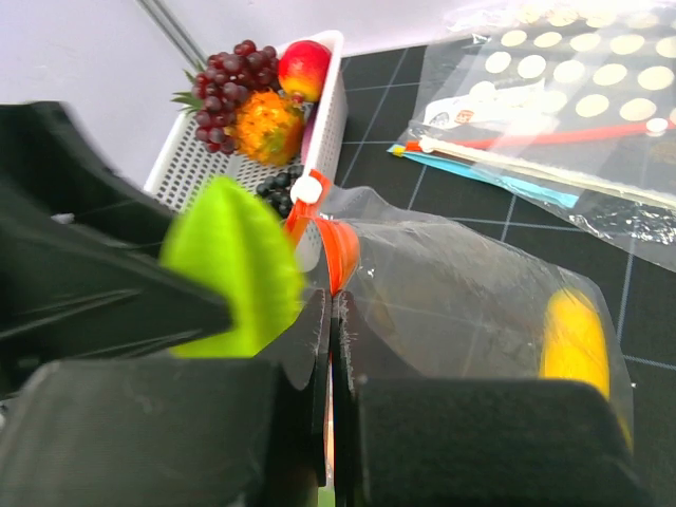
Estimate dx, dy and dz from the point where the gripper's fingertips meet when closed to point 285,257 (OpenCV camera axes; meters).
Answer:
(-0.018, -0.016, 0.014)

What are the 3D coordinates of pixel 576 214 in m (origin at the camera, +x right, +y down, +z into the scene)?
(0.215, -0.035, 0.373)

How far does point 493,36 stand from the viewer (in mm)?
522

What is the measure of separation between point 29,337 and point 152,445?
0.146 meters

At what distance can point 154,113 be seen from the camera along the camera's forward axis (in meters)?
0.805

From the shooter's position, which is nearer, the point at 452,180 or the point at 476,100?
the point at 452,180

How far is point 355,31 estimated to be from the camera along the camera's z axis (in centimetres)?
67.1

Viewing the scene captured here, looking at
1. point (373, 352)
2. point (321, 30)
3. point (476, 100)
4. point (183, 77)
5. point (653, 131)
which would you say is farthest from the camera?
point (183, 77)

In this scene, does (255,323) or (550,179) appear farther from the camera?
(550,179)

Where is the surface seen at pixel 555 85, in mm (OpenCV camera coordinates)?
(237, -185, 450)

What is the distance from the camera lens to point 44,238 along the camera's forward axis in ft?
0.434

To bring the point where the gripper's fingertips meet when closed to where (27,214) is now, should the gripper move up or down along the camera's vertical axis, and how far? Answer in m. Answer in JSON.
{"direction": "up", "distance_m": 0.030}

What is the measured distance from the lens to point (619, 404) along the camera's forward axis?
0.292 m

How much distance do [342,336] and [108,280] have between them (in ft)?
0.302

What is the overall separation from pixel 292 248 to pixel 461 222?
29.8 centimetres

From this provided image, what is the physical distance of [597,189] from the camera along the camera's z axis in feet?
1.232

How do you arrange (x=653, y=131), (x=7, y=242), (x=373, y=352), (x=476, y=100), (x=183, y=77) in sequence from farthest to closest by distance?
(x=183, y=77) > (x=476, y=100) > (x=653, y=131) > (x=7, y=242) > (x=373, y=352)

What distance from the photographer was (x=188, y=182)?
581 millimetres

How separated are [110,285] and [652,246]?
38.5cm

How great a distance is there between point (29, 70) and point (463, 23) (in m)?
0.655

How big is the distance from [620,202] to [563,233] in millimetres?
54

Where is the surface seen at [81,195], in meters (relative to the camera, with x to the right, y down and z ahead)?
(-0.116, -0.026, 0.185)

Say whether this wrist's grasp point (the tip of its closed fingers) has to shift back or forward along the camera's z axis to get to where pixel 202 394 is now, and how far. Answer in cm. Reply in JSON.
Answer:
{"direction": "back", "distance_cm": 11.7}

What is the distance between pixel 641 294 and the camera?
1.053ft

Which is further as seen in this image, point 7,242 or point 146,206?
point 146,206

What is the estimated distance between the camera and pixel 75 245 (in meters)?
0.137

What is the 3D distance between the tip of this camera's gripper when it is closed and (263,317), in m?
0.029
